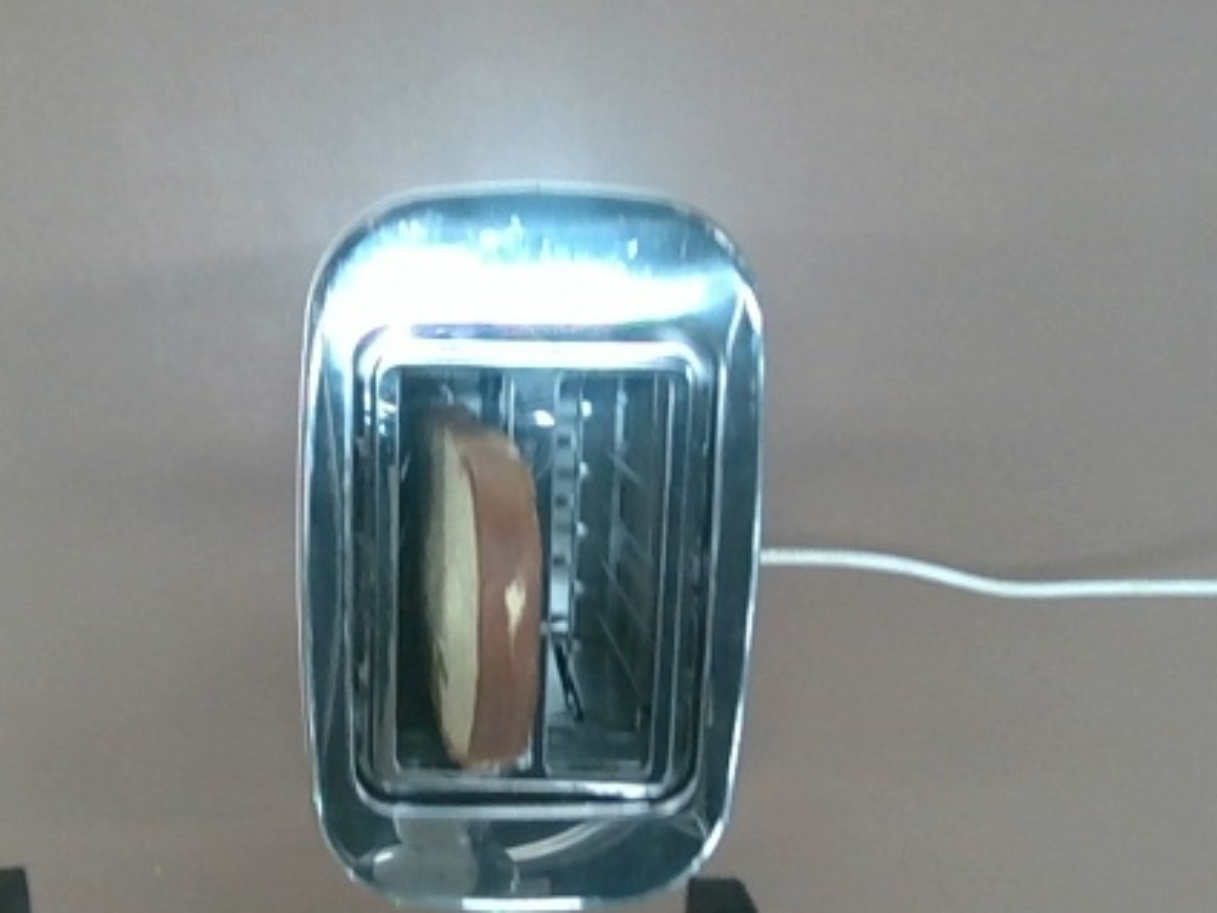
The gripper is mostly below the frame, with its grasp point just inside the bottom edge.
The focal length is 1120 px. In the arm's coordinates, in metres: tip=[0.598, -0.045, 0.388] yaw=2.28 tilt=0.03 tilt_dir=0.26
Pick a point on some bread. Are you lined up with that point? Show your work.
Bread: at (477, 604)
Spot straight below the gripper: (415, 576)
Error right in the image ≈ 0.019 m
Error up in the image ≈ 0.006 m, ignoring height (the point only appears below the landing spot because of the viewpoint)
Image right, in the arm's axes = (cos(yaw), sin(yaw)) = (cos(2.28), sin(2.28)) = (-0.651, 0.759)
Image up, in the arm's axes = (-sin(yaw), cos(yaw)) = (-0.759, -0.651)
Move = error right · image right + error up · image up = 0.019 · (-0.651, 0.759) + 0.006 · (-0.759, -0.651) = (-0.017, 0.011) m
Target = tip + move = (0.598, -0.045) + (-0.017, 0.011) = (0.581, -0.034) m
Distance to move = √((-0.017)² + 0.011²) = 0.02025 m
Lined up (within 0.02 m)? 0.02025 ≥ 0.02, so no
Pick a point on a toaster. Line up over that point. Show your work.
Toaster: at (503, 851)
Spot straight below the gripper: (415, 576)
Error right in the image ≈ 0.029 m
Error up in the image ≈ -0.095 m
Image right, in the arm's axes = (cos(yaw), sin(yaw)) = (cos(2.28), sin(2.28)) = (-0.651, 0.759)
Image up, in the arm's axes = (-sin(yaw), cos(yaw)) = (-0.759, -0.651)
Move = error right · image right + error up · image up = 0.029 · (-0.651, 0.759) + (-0.095) · (-0.759, -0.651) = (0.053, 0.084) m
Target = tip + move = (0.598, -0.045) + (0.053, 0.084) = (0.651, 0.039) m
Distance to move = √(0.053² + 0.084²) = 0.099 m
Already lined up (within 0.02 m)? 0.099 ≥ 0.02, so no
